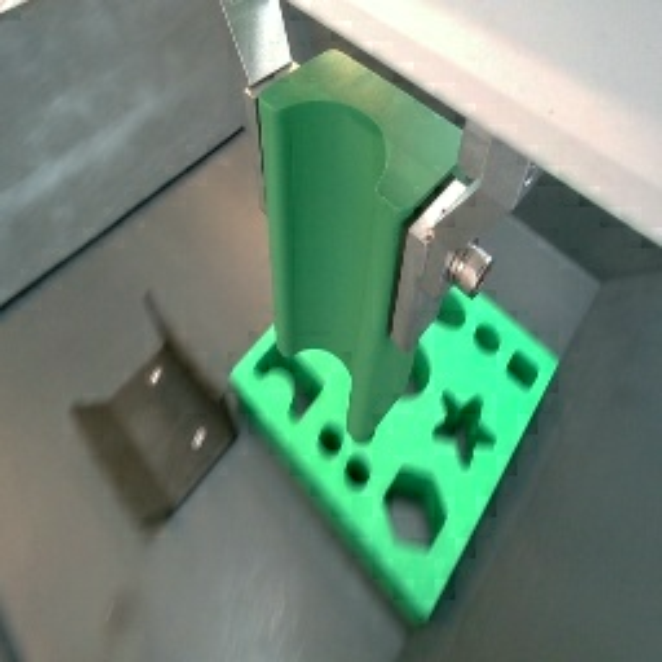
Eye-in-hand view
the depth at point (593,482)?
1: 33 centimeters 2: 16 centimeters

1

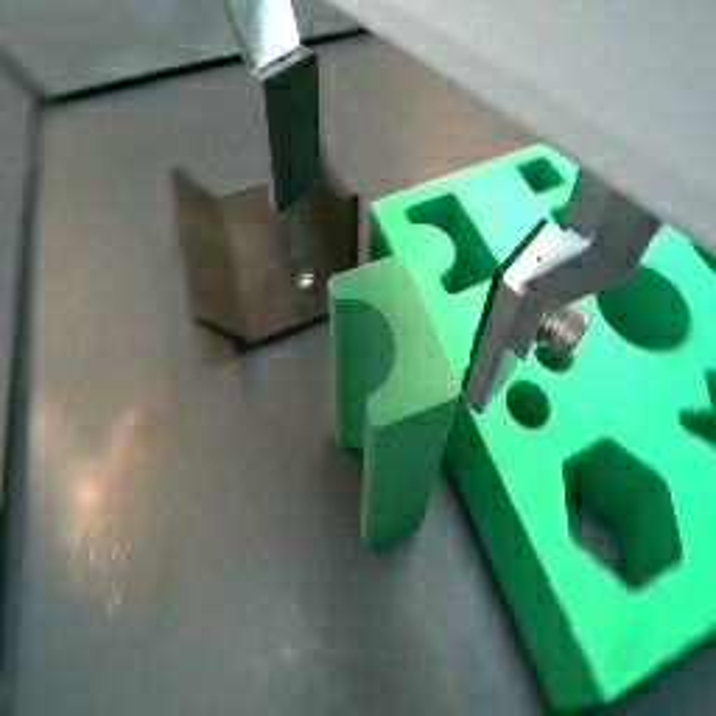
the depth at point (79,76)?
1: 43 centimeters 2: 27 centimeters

1

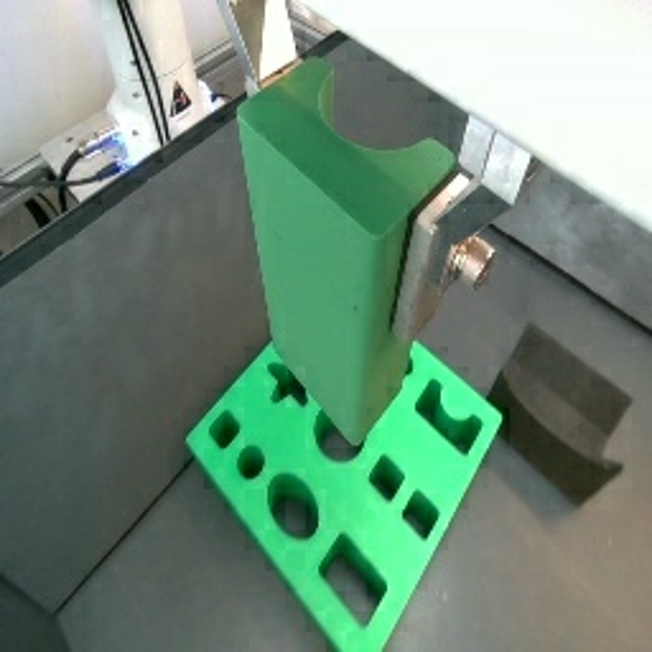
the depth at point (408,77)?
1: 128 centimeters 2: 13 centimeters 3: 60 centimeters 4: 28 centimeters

3

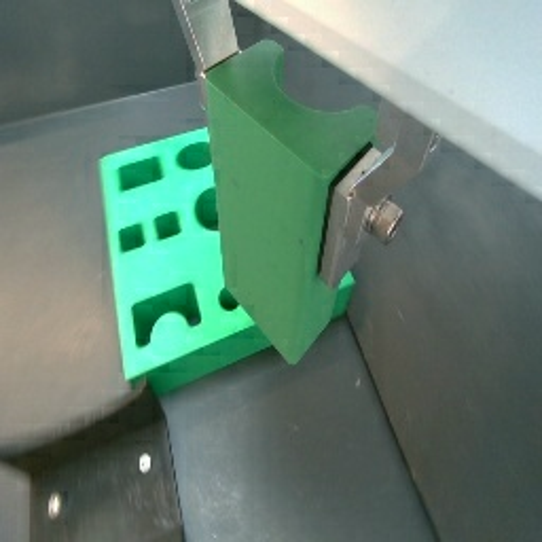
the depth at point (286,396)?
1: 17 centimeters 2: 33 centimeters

2

